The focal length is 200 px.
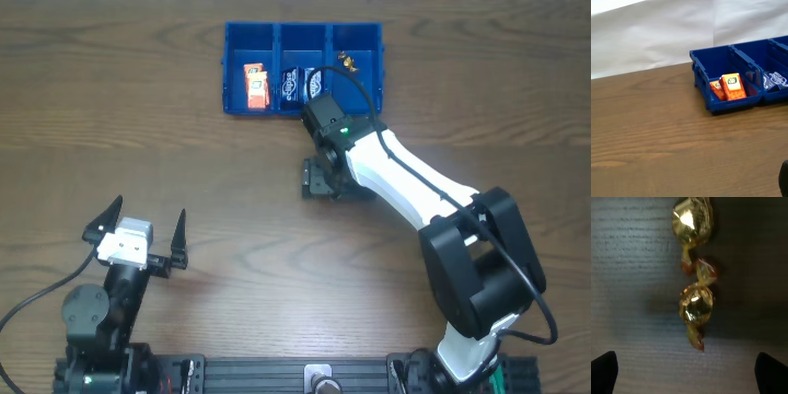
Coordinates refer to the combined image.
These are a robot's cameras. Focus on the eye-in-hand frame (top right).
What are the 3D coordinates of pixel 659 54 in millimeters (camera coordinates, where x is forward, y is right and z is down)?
(597, -90, -131)

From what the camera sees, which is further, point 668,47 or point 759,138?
point 668,47

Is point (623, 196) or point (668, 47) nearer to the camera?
point (623, 196)

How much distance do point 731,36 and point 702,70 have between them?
11.15 inches

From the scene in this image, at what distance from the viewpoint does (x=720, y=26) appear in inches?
23.34

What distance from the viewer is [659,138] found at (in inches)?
13.99

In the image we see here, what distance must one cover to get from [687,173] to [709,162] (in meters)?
0.038

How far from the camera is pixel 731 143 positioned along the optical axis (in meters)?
0.334

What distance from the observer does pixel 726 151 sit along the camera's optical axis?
0.319 metres

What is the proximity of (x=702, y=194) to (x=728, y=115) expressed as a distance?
0.171 metres

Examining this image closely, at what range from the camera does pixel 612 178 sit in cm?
29.2

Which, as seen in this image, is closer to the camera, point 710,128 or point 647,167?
point 647,167

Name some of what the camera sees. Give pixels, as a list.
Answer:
- blue tray [699, 78]

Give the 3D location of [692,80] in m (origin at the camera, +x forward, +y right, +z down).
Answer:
(0.531, 0.007, -0.048)

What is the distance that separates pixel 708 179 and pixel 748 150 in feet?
0.267

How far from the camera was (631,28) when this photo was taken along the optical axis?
0.540m

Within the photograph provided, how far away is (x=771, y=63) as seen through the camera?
19.49 inches

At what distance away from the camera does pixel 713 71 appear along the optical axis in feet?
1.666
